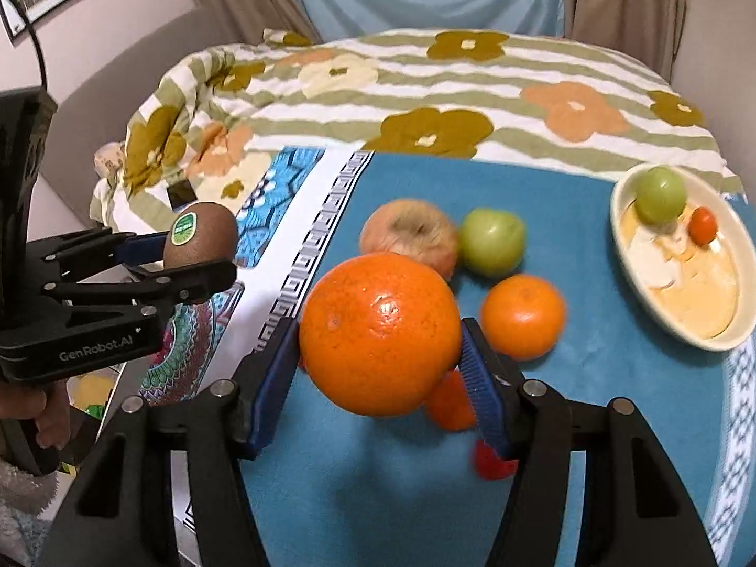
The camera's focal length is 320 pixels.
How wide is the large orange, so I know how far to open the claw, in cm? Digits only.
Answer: 5.5
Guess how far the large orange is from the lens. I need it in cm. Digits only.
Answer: 9.5
